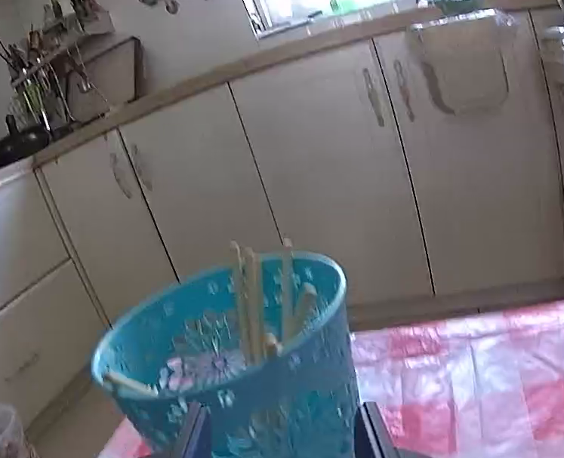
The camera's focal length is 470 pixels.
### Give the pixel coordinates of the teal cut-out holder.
(254, 403)

